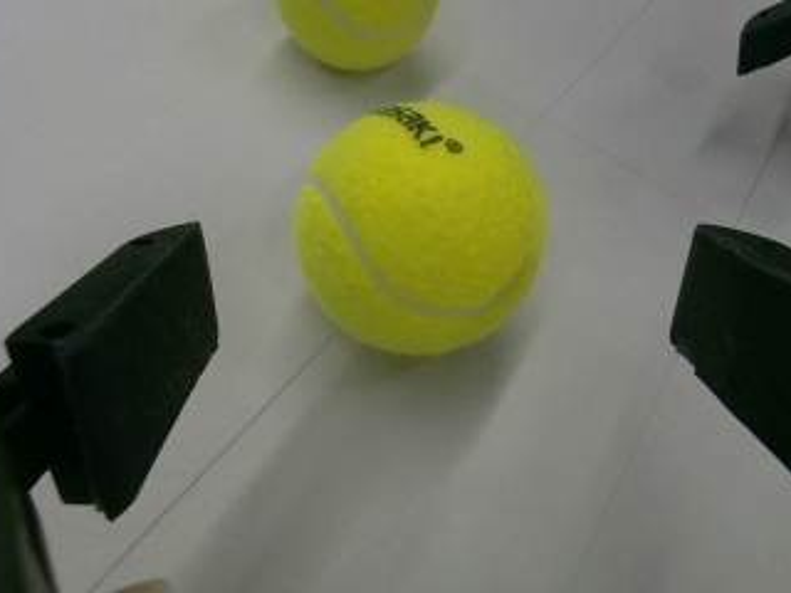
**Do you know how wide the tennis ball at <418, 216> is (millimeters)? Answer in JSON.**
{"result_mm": 59}

